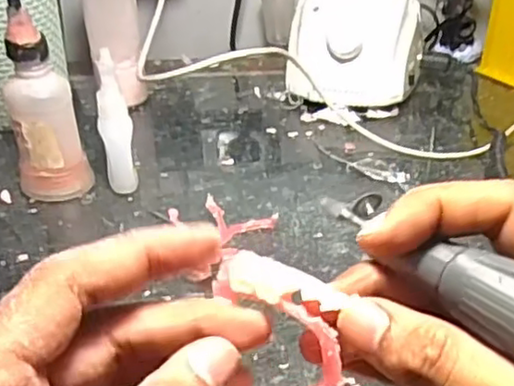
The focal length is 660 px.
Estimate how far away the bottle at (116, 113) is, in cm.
40.5
